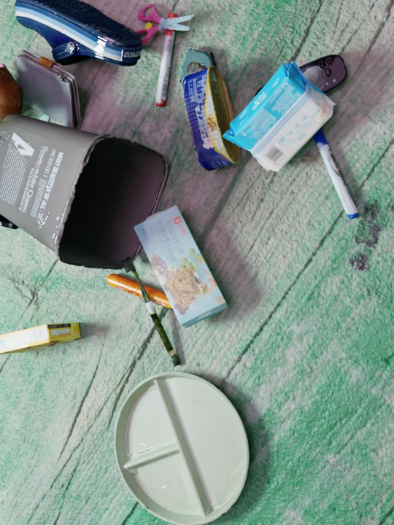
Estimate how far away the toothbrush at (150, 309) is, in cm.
103.7
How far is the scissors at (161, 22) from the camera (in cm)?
104.7
